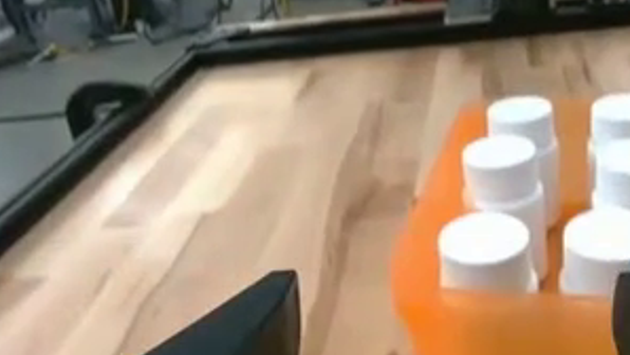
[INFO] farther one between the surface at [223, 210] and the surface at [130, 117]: The surface at [130, 117].
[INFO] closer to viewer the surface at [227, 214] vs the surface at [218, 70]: The surface at [227, 214].
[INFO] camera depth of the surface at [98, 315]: 41.0 centimetres.
